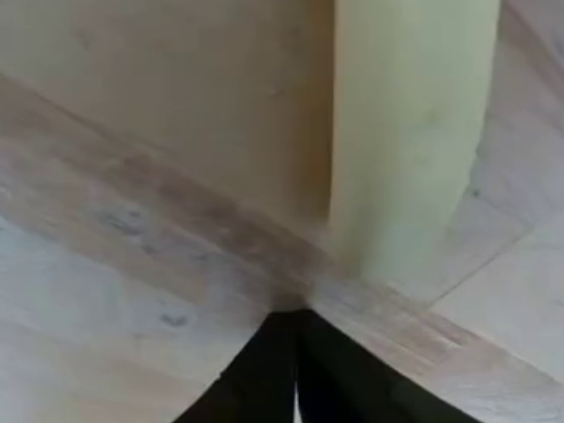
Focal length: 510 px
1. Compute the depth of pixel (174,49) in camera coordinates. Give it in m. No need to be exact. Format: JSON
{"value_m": 0.07}
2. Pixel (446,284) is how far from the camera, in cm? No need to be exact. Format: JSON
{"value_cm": 11}
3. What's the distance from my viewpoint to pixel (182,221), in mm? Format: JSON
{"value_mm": 89}
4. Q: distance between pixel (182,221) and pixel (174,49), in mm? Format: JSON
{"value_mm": 29}
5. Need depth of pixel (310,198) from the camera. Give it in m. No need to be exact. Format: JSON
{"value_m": 0.09}
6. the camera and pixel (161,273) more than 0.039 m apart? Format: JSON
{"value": true}
